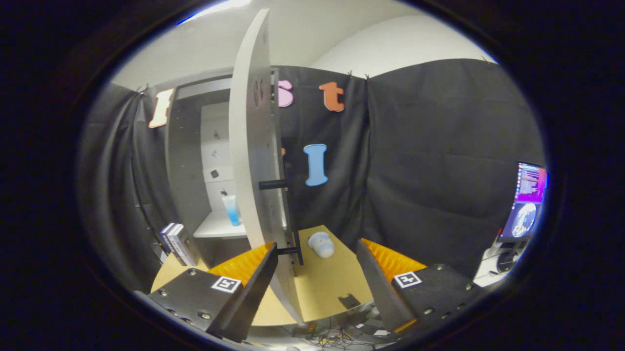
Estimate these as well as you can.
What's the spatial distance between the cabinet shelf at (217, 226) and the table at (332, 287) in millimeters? roughly 544 millimetres
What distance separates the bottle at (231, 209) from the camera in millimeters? roughly 460 millimetres
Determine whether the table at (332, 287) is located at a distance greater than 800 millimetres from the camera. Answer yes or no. no
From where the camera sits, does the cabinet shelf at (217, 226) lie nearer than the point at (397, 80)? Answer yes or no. yes
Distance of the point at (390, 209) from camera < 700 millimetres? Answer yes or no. no
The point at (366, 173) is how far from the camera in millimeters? roughly 1231 millimetres
